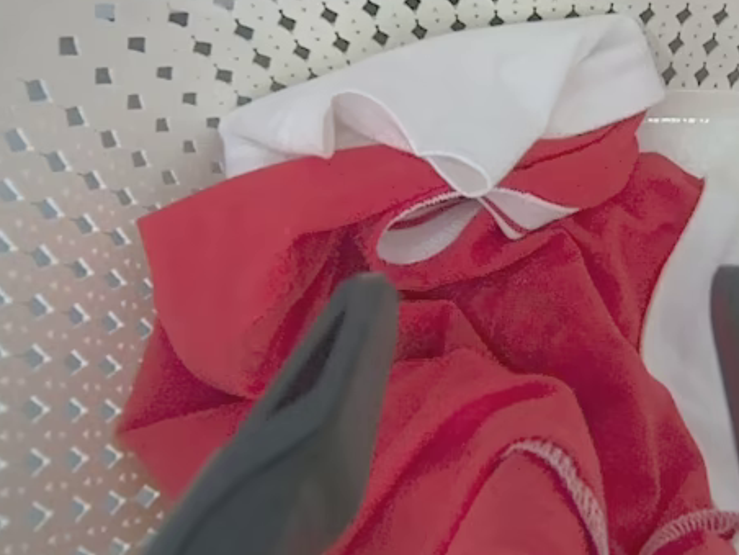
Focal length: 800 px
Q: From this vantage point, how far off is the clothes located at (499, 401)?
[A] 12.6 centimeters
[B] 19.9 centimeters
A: B
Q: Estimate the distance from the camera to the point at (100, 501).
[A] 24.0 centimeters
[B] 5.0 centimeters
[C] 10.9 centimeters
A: A
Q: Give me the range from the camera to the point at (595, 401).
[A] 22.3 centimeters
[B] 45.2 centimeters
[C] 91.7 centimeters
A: A
